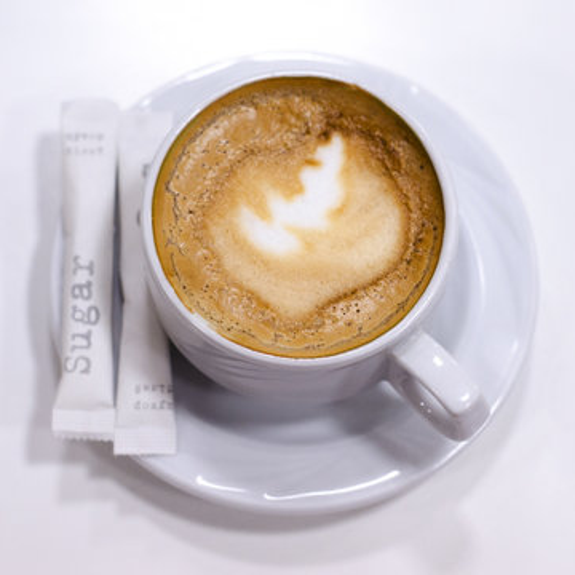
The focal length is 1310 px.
**How wide is the white ceramic cup at [348, 366] where the fingers would close on it, in centimetres? Round it. Tell me briefly.**
roughly 8 cm

**need width of the coffee cup at [307, 245]
In centimetres, please. Round it. Tell me briefly.**
9 cm

**Could you tell me whether the saucer at [377, 414] would fit into a gap 30 cm wide?**
Yep

